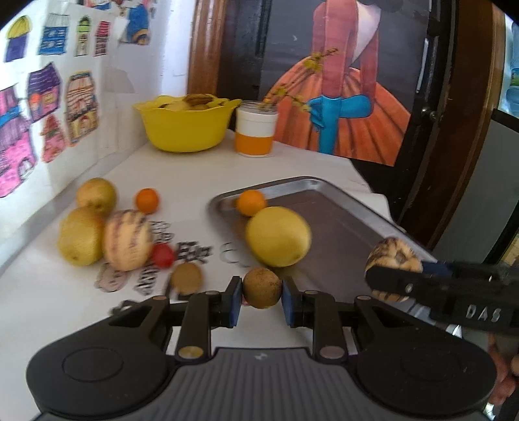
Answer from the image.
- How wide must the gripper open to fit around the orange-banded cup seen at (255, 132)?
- Around 7.9 cm, I'd say.
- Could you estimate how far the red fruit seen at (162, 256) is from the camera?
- Roughly 20.4 cm.
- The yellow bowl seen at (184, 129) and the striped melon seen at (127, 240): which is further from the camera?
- Probably the yellow bowl.
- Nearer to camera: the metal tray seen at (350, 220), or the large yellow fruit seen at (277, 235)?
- The large yellow fruit is closer to the camera.
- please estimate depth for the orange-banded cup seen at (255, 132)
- That's 43.8 cm.
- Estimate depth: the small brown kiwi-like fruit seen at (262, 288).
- The small brown kiwi-like fruit seen at (262, 288) sits about 13.7 cm away.
